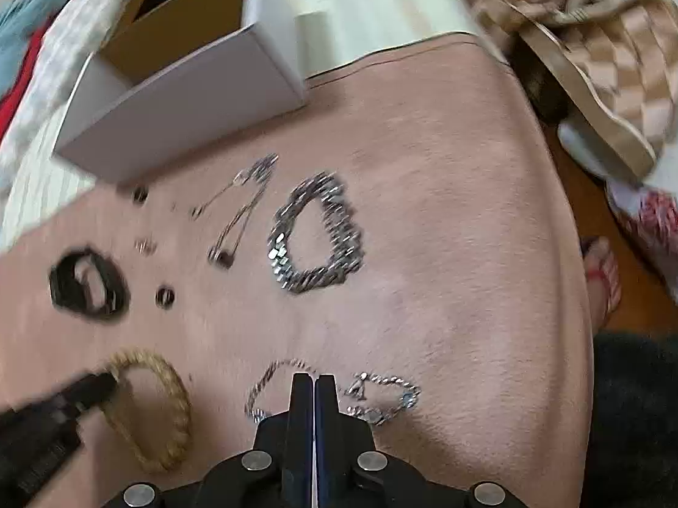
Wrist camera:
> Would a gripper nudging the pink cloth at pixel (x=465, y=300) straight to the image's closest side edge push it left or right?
right
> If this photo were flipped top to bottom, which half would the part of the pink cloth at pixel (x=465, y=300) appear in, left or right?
right
